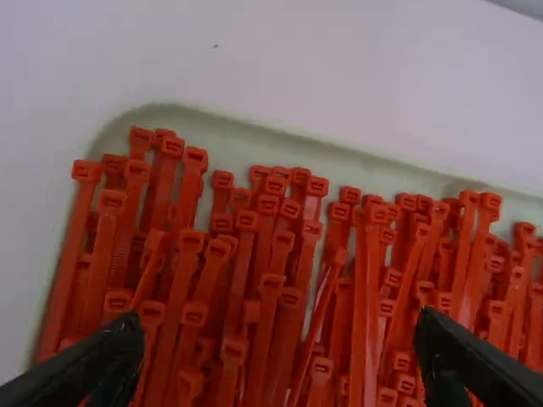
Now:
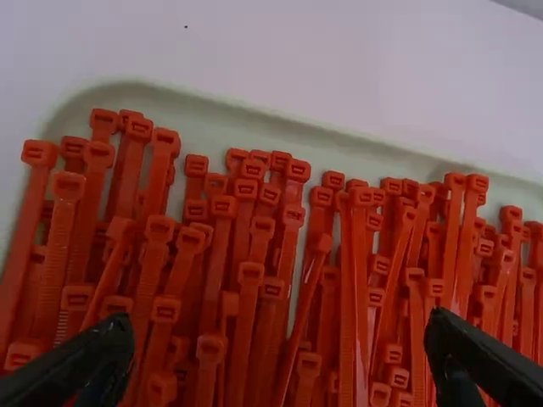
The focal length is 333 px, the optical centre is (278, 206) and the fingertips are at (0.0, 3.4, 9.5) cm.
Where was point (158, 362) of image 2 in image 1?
[186, 361]
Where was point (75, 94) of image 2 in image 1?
[117, 115]
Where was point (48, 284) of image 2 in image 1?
[93, 289]
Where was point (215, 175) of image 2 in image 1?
[240, 189]
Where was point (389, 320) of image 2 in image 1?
[398, 329]
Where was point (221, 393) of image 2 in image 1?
[241, 391]
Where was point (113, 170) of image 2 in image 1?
[148, 184]
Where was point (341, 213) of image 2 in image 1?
[356, 227]
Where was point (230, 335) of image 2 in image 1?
[251, 339]
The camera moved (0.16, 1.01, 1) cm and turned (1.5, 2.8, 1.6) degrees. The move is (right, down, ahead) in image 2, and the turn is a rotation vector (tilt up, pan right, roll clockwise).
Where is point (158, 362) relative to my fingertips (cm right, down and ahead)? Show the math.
Same point in image 1: (186, 361)
Lens distortion: small
With the camera's turn undone = (186, 361) rotated by (-1.5, -2.8, -1.6) degrees = (172, 377)
Disparity in y = 377 − 362 = 15 px
Pixels from centre = 377 − 206 = 171 px
Depth = (focal length × move down − pixels from centre × move ahead) / disparity = (333 × 1.01 − 171 × 1) / 15 = (336.33 − 171) / 15 = 165.33 / 15 = 11.0 cm
Right of the camera = (x − centre x) × depth / focal length = (158 − 278) × 11.0 / 333 = -4.0 cm
Down from the camera = (y − centre y) × depth / focal length = (362 − 206) × 11.0 / 333 = 5.2 cm
Offset = (right, down, depth) − fingertips = (-4.0, 5.2, 11.0) − (0.0, 3.4, 9.5) = (-4.0, 1.8, 1.5) cm
Between the fingers? no
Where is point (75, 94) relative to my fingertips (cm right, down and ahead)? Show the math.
Same point in image 1: (117, 115)
Lens distortion: small
With the camera's turn undone = (117, 115) rotated by (-1.5, -2.8, -1.6) degrees = (95, 127)
Disparity in y = 127 − 94 = 33 px
Pixels from centre = 127 − 206 = -79 px
Depth = (focal length × move down − pixels from centre × move ahead) / disparity = (333 × 1.01 − (-79) × 1) / 33 = (336.33 − (-79)) / 33 = 415.33 / 33 = 12.6 cm
Right of the camera = (x − centre x) × depth / focal length = (75 − 278) × 12.6 / 333 = -7.7 cm
Down from the camera = (y − centre y) × depth / focal length = (94 − 206) × 12.6 / 333 = -4.2 cm
Offset = (right, down, depth) − fingertips = (-7.7, -4.2, 12.6) − (0.0, 3.4, 9.5) = (-7.7, -7.6, 3.1) cm
Between the fingers? no
